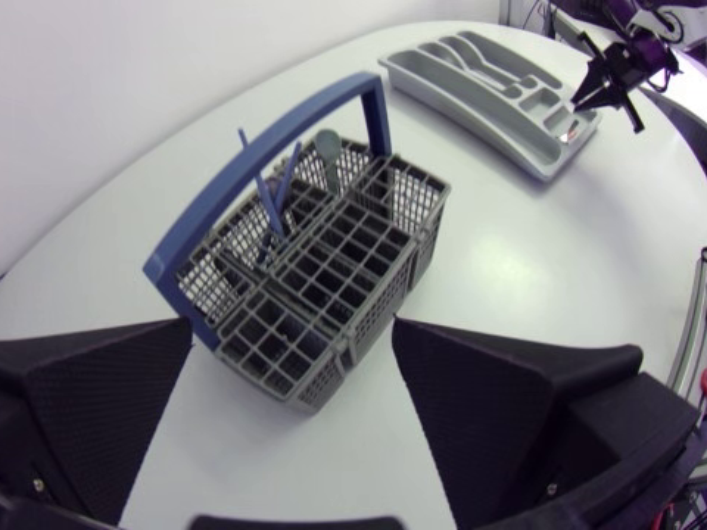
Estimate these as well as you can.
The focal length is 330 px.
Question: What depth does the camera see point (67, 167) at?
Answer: Somewhere near 43 cm.

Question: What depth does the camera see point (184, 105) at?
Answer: Somewhere near 54 cm.

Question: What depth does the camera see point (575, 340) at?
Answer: Somewhere near 31 cm.

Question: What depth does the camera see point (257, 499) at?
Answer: Somewhere near 26 cm.

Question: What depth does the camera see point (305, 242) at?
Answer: Somewhere near 25 cm.

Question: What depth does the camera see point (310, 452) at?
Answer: Somewhere near 28 cm.

